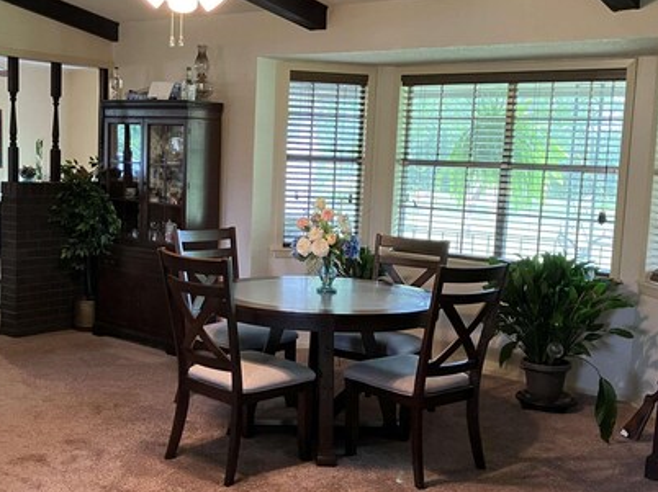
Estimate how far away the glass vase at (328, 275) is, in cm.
421.1
